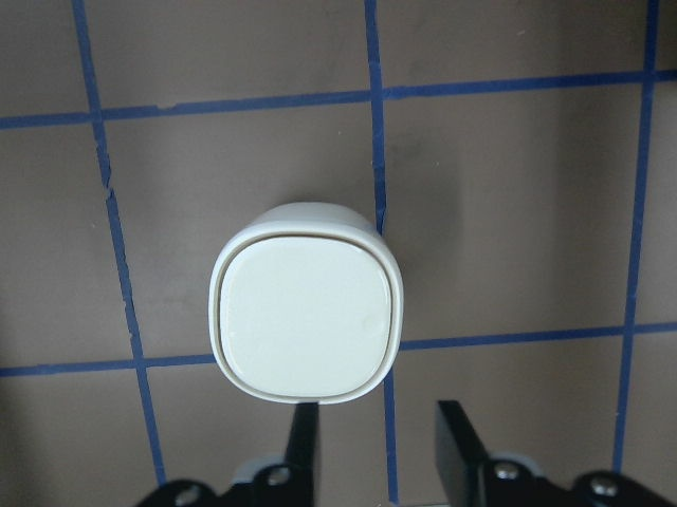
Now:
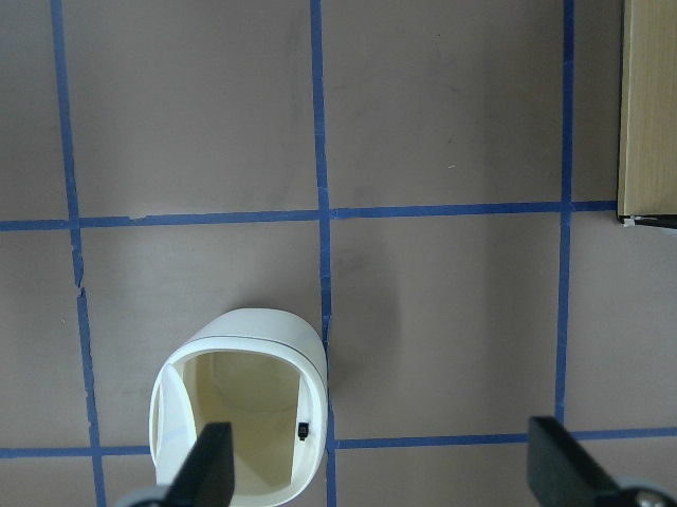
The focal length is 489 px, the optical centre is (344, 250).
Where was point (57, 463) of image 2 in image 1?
[100, 377]
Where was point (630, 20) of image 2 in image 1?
out of view
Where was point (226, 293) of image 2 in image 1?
[270, 188]
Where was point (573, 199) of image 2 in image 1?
[657, 67]
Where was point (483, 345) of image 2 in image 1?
[551, 237]
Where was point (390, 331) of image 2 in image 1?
[450, 224]
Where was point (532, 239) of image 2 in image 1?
[609, 115]
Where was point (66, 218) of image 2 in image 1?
[86, 110]
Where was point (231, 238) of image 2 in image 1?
[272, 126]
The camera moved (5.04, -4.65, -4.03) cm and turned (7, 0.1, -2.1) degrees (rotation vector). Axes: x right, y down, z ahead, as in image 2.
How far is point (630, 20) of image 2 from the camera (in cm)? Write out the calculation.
Match in image 1: out of view, so can't triangulate
Estimated depth ≈ 44.1 cm
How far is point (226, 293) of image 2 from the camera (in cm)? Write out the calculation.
Match in image 1: (270, 188)
Lens distortion: small
Without the rotation = (270, 188) rotated by (-7, -0.1, 2.1) degrees = (271, 245)
Shift in y = 245 - 293 = -48 px
Pixels from centre = 245 - 250 = -5 px
Depth = (focal length * move down - pixels from centre * move ahead) / shift = (489 * (-4.65) - (-5) * (-4.03)) / (-48) = (-2273.85 - 20.15) / (-48) = -2294 / (-48) = 47.8 cm
